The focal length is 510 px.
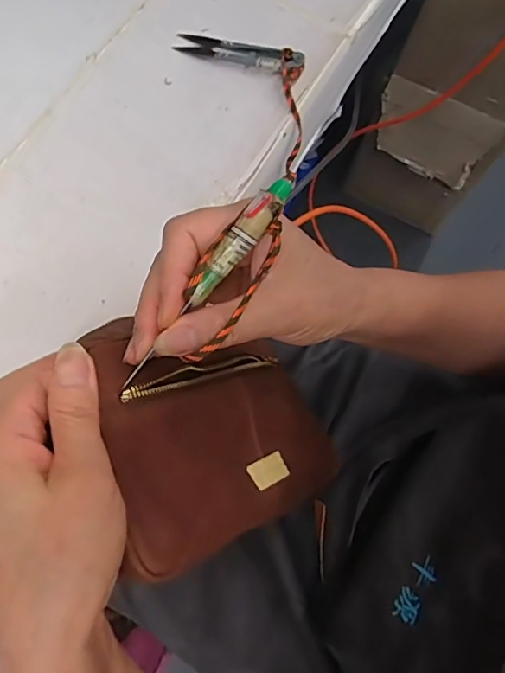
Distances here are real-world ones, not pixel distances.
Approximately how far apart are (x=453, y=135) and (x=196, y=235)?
2.833 feet

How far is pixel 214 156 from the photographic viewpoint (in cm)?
36.9

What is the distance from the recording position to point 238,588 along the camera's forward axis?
1.378 ft

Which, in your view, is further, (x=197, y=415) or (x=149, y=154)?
(x=149, y=154)

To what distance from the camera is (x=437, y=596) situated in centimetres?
27.7

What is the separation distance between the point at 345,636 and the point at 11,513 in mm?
235

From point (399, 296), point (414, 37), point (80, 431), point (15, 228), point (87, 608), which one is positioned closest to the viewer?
point (87, 608)

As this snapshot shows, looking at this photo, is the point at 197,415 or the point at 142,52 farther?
the point at 142,52

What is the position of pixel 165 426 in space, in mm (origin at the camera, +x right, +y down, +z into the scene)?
(-43, 45, 249)

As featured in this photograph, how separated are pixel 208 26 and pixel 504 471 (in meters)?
0.388

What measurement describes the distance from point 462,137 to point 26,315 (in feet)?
2.849

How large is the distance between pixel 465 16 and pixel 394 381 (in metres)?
0.629

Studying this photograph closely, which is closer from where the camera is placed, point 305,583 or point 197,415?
point 197,415

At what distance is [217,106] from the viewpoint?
0.382m

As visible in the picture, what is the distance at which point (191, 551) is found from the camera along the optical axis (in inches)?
9.30

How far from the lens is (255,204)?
8.81 inches

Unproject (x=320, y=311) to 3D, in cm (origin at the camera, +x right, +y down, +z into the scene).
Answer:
(3.3, -1.2, 24.6)

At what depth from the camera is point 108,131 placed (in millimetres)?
375

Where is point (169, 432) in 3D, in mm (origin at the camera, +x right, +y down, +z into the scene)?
(-41, 47, 250)

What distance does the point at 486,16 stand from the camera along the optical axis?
74.9cm

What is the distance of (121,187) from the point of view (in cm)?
36.4

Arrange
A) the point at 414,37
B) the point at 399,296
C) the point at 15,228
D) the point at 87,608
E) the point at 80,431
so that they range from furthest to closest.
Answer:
the point at 414,37 > the point at 15,228 > the point at 399,296 > the point at 80,431 > the point at 87,608

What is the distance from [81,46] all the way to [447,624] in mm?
472
